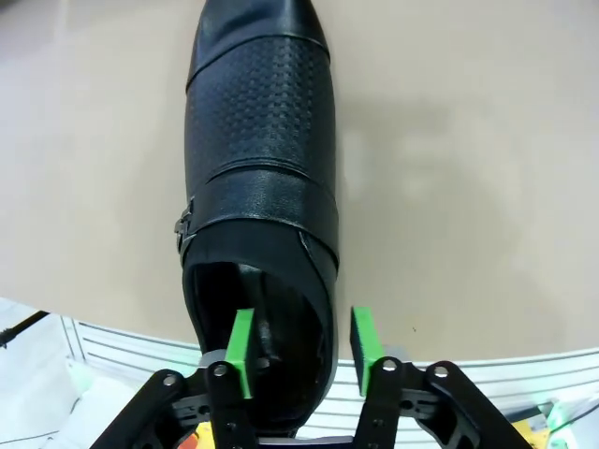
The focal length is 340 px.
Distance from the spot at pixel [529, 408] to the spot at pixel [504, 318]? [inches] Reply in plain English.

A straight line from the spot at pixel [504, 318] to the spot at pixel [529, 408] would be 13 inches long.

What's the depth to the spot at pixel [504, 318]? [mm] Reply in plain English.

The estimated depth of the spot at pixel [504, 318] from the camera is 217 millimeters.

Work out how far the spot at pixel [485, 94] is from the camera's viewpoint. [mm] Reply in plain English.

The distance between the lens and the spot at pixel [485, 94] is 179 millimeters.

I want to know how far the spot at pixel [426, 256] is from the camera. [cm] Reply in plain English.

The camera sees the spot at pixel [426, 256] at a depth of 21 centimeters.

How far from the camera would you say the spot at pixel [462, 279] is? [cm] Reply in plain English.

In camera coordinates, the spot at pixel [462, 279] has a depth of 21 centimeters.

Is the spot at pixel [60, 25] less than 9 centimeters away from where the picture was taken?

no

